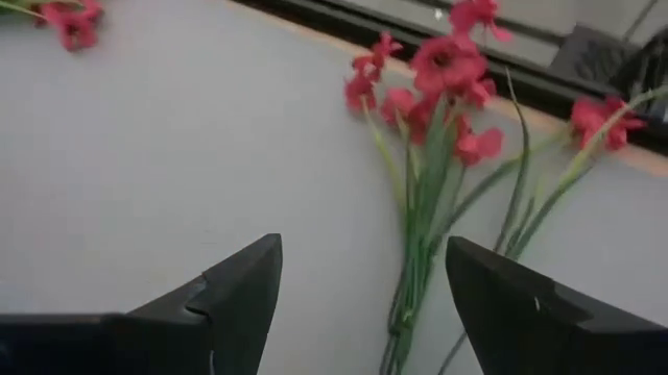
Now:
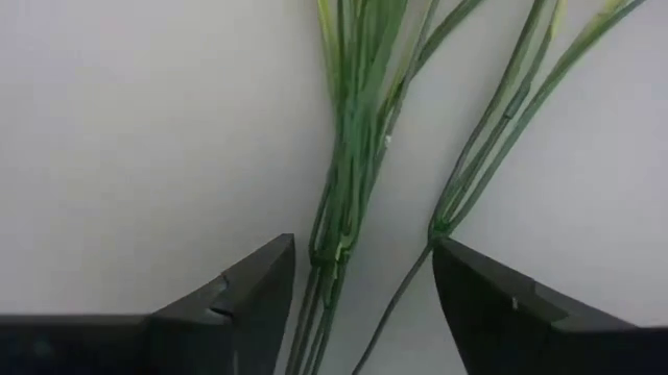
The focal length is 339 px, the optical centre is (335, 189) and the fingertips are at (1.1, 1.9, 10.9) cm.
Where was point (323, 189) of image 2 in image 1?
[395, 290]
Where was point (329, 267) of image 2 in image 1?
[401, 334]
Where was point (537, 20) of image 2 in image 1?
[520, 195]
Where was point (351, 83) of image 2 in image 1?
[413, 227]
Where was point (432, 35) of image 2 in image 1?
[456, 212]
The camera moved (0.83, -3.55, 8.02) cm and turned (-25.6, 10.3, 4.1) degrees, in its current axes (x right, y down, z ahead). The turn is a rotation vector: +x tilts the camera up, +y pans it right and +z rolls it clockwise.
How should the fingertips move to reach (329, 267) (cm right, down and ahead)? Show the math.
In image 1: (401, 334)
Lens distortion: small
Corrected for the turn = (401, 334) rotated by (25.6, -10.3, -4.1) degrees = (340, 171)
Shift in y = 171 - 267 = -96 px
Pixels from centre = 171 - 189 = -18 px
Depth = (focal length * move down - pixels from centre * move ahead) / shift = (339 * (-3.55) - (-18) * 8.02) / (-96) = (-1203.45 - (-144.36)) / (-96) = -1059.09 / (-96) = 11.0 cm
Right of the camera = (x - centre x) * depth / focal length = (329 - 335) * 11.0 / 339 = -0.2 cm
Down from the camera = (y - centre y) * depth / focal length = (267 - 189) * 11.0 / 339 = 2.5 cm
Offset = (right, down, depth) - fingertips = (-0.2, 2.5, 11.0) - (1.1, 1.9, 10.9) = (-1.3, 0.6, 0.1) cm
Is that point where the fingertips would close? yes
